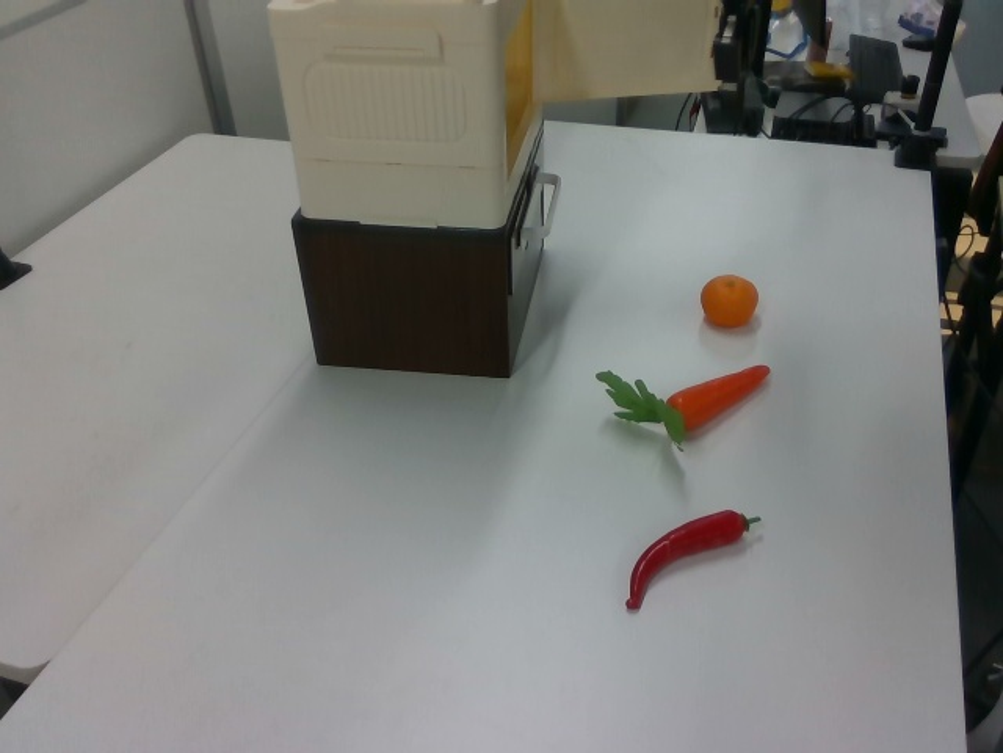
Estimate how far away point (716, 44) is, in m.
1.024
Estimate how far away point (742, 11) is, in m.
1.023
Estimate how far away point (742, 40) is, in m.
1.050
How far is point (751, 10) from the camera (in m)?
1.061
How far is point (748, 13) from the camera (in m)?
1.049
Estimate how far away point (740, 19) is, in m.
1.024
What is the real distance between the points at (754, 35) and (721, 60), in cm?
7.0
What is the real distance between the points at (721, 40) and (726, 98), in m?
0.087
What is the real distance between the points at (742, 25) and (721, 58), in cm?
4.0
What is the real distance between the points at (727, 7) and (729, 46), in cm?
4.3
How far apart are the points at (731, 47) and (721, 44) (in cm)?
1.1
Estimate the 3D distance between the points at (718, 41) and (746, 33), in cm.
4.9
